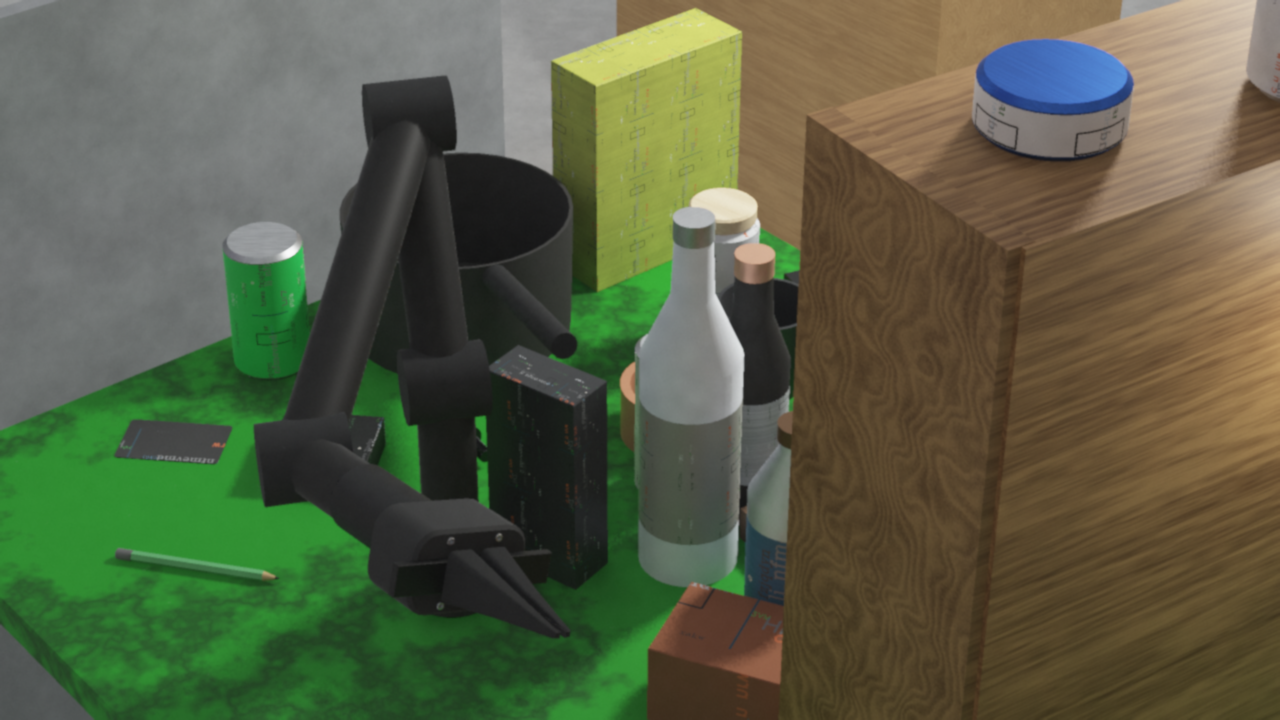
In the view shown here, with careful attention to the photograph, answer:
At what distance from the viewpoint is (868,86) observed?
360.0cm

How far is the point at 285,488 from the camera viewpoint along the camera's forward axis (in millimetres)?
1582

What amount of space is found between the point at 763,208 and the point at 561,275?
1.819 m

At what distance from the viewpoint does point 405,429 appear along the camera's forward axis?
204.0 cm

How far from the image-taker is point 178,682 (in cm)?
177.5

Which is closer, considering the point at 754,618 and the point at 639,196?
the point at 754,618

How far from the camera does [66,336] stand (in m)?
2.360

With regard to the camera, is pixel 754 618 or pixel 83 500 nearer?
pixel 754 618

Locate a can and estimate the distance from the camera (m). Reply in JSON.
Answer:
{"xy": [1052, 100], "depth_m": 1.308}

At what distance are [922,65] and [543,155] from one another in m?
0.900

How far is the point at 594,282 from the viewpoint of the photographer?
7.276ft

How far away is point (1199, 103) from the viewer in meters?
1.381

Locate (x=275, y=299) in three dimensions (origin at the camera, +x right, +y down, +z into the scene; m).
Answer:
(-0.303, -0.050, 2.053)

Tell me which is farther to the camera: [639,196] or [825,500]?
[639,196]

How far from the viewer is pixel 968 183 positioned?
1.304 metres

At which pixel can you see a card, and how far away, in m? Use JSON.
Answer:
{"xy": [173, 441], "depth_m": 2.023}

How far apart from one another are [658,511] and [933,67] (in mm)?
1767

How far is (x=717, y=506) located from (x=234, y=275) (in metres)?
0.482

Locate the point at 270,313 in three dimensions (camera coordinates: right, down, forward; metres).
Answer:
(-0.308, -0.039, 2.059)
